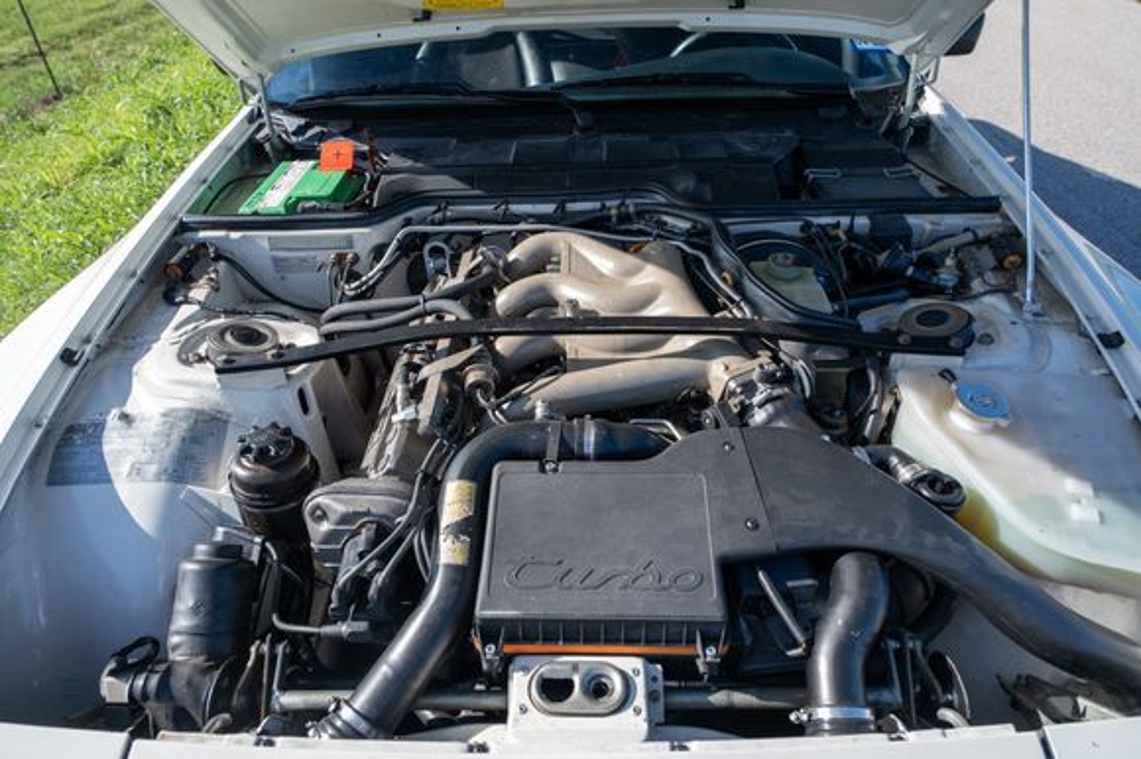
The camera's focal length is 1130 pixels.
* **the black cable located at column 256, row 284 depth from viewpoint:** 1.96 m
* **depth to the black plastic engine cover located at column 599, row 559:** 1.27 m
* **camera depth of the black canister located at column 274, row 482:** 1.44 m
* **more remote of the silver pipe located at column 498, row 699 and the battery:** The battery
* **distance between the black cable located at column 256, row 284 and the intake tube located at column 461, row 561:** 0.87 m
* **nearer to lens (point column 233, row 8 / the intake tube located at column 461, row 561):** The intake tube located at column 461, row 561
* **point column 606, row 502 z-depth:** 1.33 m
